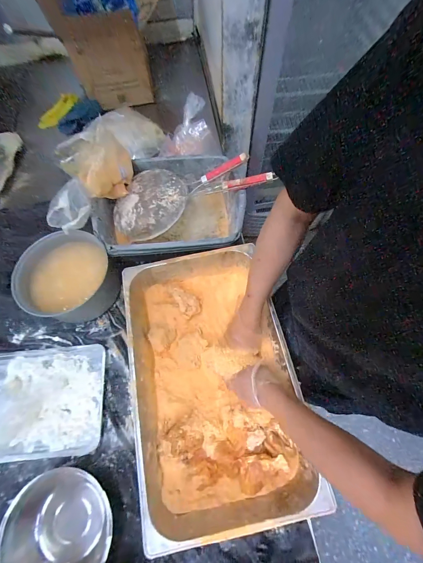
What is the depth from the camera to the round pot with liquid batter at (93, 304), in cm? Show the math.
Edge pixels: (11, 276), (121, 277)
Real size parallel to the image plane ≈ 29.3 cm
Size in the image = √((121 - 11)² + (277 - 276)²) = 110 px
Focal length ≈ 250 px
Distance from the camera = focal length · real size / size in the image = 250 · 29.3 / 110 = 66.6 cm
